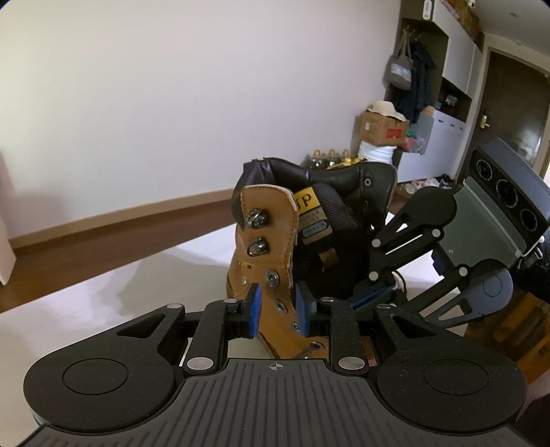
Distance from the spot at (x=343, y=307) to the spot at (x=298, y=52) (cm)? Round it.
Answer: Approx. 168cm
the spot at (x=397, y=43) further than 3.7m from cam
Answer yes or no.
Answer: No
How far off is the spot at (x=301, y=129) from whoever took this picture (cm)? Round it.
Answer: Approx. 171cm
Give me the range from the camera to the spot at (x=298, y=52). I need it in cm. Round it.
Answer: Approx. 134cm
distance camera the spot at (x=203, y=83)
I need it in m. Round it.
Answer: Approx. 1.21m
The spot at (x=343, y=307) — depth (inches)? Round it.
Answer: Approx. 4in
